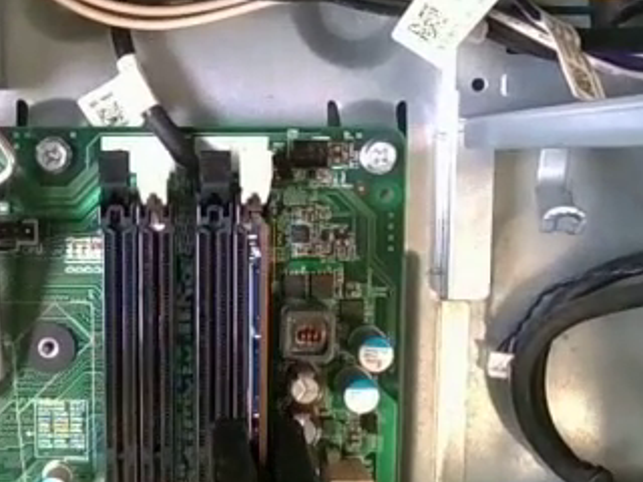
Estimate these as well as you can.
more distant: the point at <254, 374> or the point at <507, 268>: point at <507, 268>
the point at <280, 115> range from camera (cm): 18
the point at <9, 7> z distance from camera (cm): 17
the point at <495, 169> depth (cm): 20
the point at <326, 306> camera range (cm): 18
the point at <284, 260> distance from lens (cm): 18
